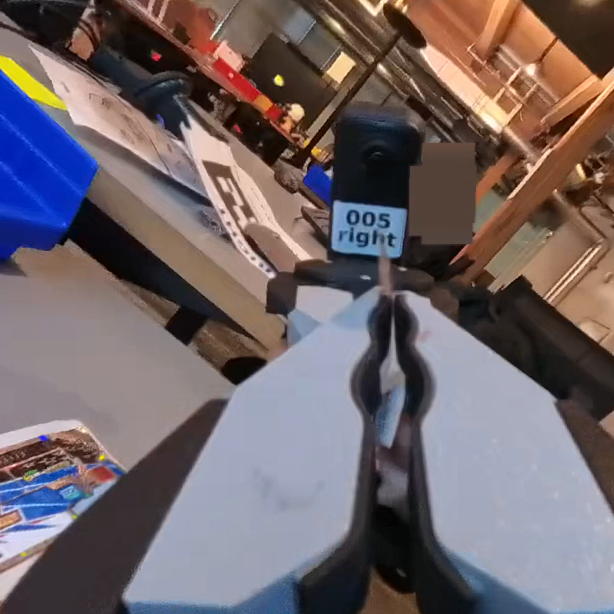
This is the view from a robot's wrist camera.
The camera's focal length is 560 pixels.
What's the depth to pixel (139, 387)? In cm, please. about 44.9 centimeters
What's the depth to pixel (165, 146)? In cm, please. about 68.9 centimeters
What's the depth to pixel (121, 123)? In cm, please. about 63.7 centimeters
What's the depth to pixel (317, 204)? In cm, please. about 256.2 centimeters
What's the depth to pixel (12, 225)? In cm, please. about 43.5 centimeters
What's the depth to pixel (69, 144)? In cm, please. about 47.5 centimeters
